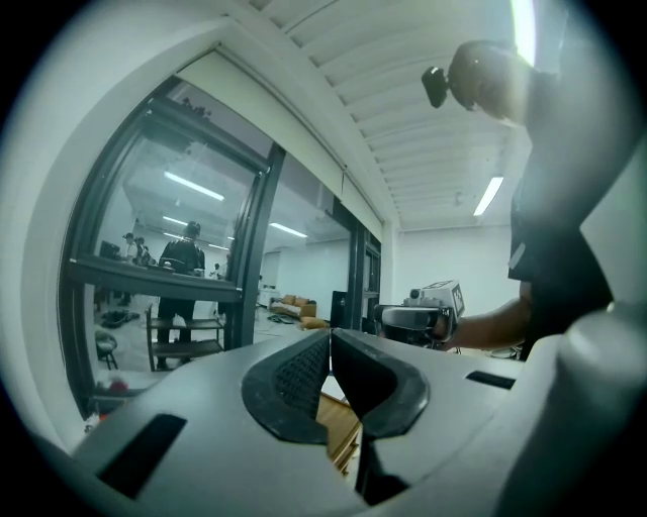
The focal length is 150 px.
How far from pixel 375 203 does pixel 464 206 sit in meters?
2.049

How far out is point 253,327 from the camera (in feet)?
2.563

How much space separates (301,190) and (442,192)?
2.573m

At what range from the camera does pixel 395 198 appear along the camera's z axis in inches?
110.97

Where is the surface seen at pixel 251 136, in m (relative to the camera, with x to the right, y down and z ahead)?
(-0.507, -0.816, 0.813)

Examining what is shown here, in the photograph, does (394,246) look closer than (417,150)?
No

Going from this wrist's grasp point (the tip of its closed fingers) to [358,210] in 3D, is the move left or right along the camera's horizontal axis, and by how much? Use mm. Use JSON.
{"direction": "right", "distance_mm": 455}

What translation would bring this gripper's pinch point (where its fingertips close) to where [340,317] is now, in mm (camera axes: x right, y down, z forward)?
(202, 857, 2060)

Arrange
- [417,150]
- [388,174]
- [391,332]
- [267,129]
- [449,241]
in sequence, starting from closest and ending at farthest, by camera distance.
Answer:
[391,332], [267,129], [417,150], [388,174], [449,241]

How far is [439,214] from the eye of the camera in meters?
3.035

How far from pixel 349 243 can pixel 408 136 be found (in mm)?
1739

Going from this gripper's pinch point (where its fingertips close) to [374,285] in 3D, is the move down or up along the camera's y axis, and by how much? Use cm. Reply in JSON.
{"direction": "down", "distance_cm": 51.5}

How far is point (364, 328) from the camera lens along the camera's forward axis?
7.616 ft

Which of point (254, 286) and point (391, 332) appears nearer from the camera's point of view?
point (391, 332)

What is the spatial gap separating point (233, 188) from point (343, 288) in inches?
75.32

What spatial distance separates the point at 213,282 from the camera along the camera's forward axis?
0.668 metres

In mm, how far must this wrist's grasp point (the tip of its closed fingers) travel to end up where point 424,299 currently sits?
229

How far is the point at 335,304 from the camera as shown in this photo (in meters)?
2.179

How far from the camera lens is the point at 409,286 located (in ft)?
10.867

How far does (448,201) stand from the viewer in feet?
8.198

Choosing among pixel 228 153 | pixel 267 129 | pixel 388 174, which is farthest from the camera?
pixel 388 174

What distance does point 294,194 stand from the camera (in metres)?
1.537

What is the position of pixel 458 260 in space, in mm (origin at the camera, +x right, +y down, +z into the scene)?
(3090, 79, 2901)

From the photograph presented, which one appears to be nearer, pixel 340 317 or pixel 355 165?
pixel 355 165

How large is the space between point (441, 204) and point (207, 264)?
3.782 meters

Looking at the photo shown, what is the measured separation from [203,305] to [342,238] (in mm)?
2064

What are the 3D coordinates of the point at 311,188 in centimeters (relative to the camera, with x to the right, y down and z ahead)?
(-16.3, -78.8, 165.9)
